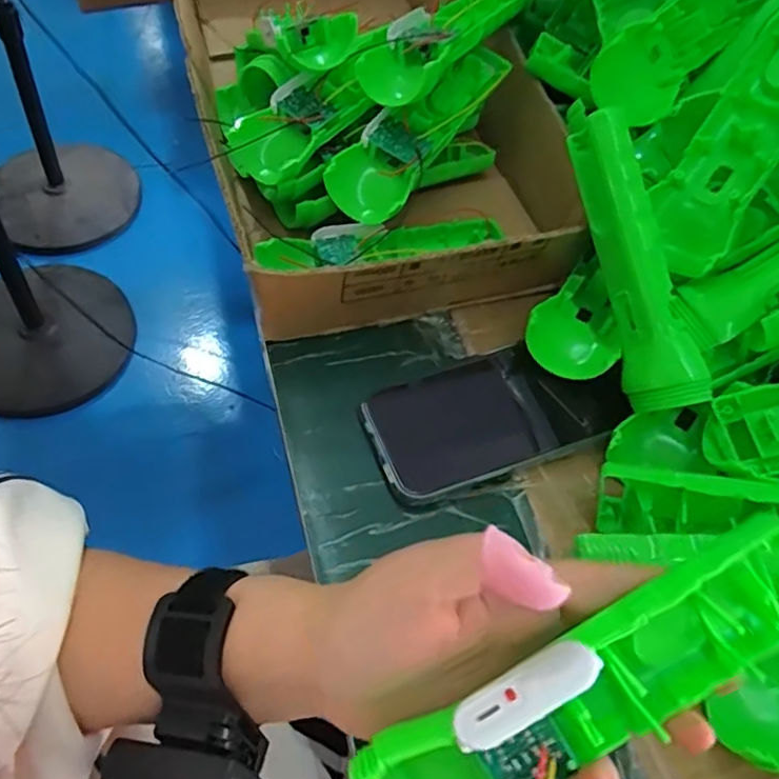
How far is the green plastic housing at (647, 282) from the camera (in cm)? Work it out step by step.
Edges: (599, 112), (673, 407)
Physical size: about 16.5 cm
Size in pixels = sqrt((673 - 599)^2 + (407 - 112)^2) = 304 px
Focal length: about 630 px
Depth = focal length * physical size / size in pixels = 630 * 16.5 / 304 = 34.2 cm
